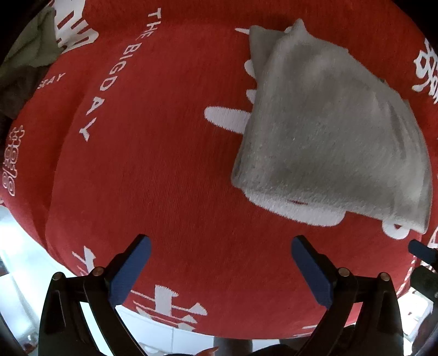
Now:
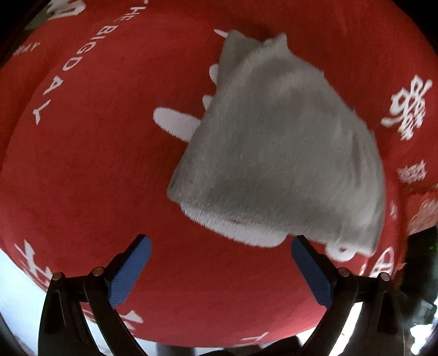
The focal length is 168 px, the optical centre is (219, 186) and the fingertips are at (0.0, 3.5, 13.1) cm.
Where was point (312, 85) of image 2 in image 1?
[340, 63]
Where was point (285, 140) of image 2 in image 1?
[329, 120]
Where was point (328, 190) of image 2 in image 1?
[377, 164]
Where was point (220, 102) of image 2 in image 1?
[264, 93]
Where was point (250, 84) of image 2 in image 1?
[285, 72]
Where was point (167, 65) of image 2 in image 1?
[204, 70]
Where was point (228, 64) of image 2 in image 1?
[259, 58]
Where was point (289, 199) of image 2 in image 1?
[343, 176]
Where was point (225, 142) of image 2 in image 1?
[277, 129]
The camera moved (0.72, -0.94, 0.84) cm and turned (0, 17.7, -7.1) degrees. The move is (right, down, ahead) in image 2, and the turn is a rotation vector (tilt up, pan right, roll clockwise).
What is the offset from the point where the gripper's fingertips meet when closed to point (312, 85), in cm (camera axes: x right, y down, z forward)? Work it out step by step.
In image 1: (340, 63)
Lens distortion: too large to triangulate
Estimated depth: about 18.2 cm
Right of the camera: about 13.4 cm
Down from the camera: about -14.6 cm
From the fingertips = (right, down, depth) - fingertips = (13.4, -14.6, 18.2) - (0.0, 3.5, 13.1) = (13.4, -18.1, 5.1) cm
Would closing now pinch that exact spot? no
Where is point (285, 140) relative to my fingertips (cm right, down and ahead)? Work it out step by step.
In image 1: (329, 120)
Lens distortion: too large to triangulate
Estimated depth: about 15.6 cm
Right of the camera: about 6.6 cm
Down from the camera: about -4.7 cm
From the fingertips = (right, down, depth) - fingertips = (6.6, -4.7, 15.6) - (0.0, 3.5, 13.1) = (6.6, -8.2, 2.5) cm
Would closing now pinch that exact spot? no
